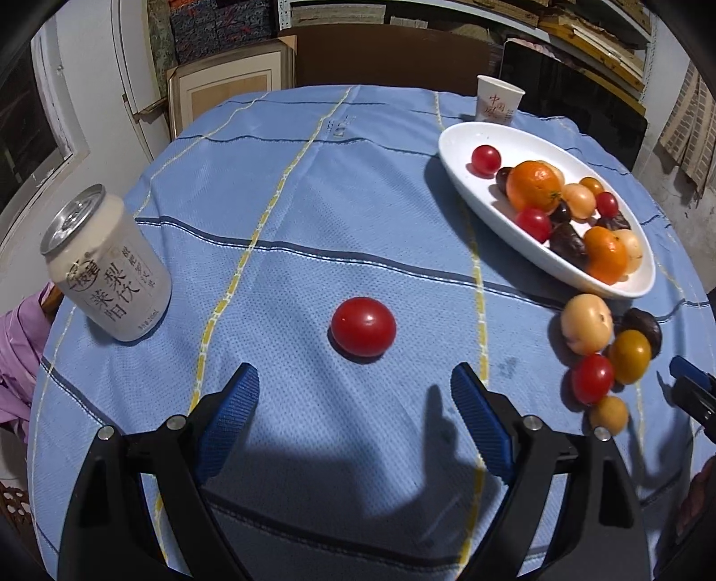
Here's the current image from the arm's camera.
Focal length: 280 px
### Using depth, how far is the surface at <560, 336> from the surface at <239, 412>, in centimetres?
19.0 cm

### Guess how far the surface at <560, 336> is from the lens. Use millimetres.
144 mm

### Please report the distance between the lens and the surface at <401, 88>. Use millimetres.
408 mm

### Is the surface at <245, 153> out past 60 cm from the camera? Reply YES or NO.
NO

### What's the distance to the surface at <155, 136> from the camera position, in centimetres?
91.5 cm

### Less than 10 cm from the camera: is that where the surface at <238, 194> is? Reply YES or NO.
NO

